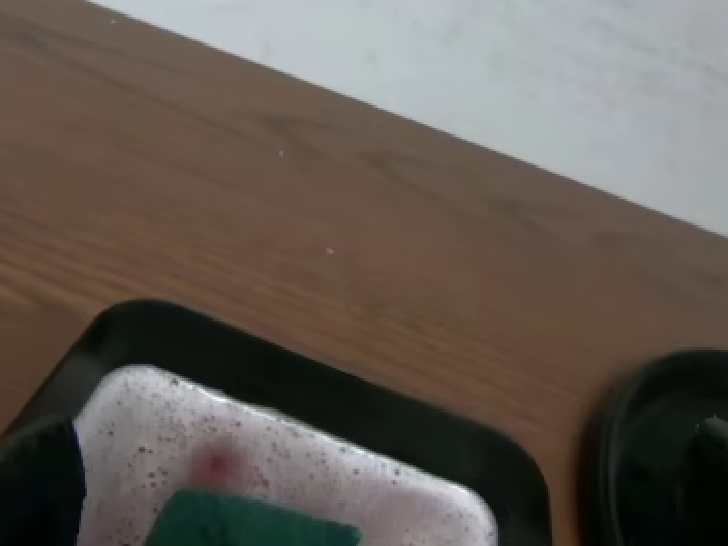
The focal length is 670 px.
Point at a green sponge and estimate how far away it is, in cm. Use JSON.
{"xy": [228, 542], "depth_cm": 20.9}
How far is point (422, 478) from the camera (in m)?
0.284
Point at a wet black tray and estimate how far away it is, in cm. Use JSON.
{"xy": [145, 331], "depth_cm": 26.1}
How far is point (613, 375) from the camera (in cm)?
41.1
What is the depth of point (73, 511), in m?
0.094
